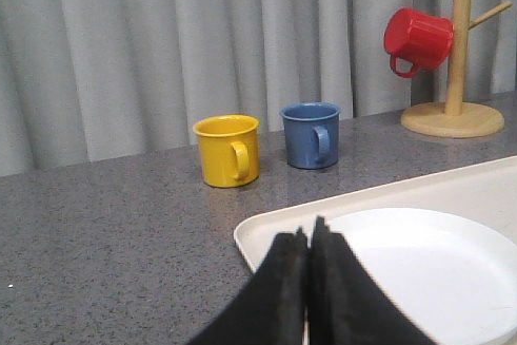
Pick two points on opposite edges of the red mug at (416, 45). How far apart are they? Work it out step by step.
Real span ≈ 9.2 cm
Edges: (384, 36), (447, 54)
Span in pixels = √((447 − 384)² + (54 − 36)²) = 66 px
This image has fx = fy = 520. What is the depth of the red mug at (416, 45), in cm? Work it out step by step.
Distance from the camera = focal length × real span / span in pixels = 520 × 9.2 / 66 = 72.5 cm
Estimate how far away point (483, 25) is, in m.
0.89
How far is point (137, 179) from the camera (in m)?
0.65
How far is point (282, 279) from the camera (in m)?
0.10
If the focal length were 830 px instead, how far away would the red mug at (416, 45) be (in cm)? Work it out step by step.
Distance from the camera = focal length × real span / span in pixels = 830 × 9.2 / 66 = 115.7 cm
